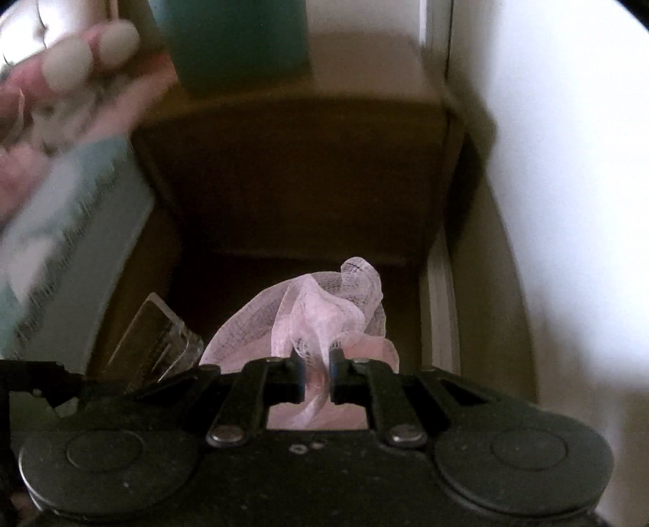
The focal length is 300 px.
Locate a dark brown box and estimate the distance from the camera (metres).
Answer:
[292, 161], 0.395 metres

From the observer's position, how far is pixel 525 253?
0.279 meters

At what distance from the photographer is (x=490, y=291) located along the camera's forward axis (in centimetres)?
36.7

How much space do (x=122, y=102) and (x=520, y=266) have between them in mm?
618

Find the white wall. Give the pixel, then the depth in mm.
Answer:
(568, 202), 197 mm

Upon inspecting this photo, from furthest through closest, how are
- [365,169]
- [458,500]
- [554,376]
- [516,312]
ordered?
[365,169] → [516,312] → [554,376] → [458,500]

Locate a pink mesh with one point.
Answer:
(320,316)

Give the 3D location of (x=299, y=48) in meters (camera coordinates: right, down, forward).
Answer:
(-0.021, -0.295, 0.310)

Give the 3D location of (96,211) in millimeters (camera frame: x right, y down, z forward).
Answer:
(-307, -92, 336)

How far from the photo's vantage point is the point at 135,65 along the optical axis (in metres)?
0.417

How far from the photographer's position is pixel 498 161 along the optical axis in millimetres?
332

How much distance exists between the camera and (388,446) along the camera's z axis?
0.174ft

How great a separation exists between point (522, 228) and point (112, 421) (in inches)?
14.76

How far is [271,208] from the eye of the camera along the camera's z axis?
1.572 ft

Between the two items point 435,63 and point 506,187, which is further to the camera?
point 435,63

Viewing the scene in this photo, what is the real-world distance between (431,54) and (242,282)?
0.637 metres

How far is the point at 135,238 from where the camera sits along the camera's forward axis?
444mm

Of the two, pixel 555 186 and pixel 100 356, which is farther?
pixel 100 356

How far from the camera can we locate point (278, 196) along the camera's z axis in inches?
17.86

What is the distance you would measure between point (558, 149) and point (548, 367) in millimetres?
210
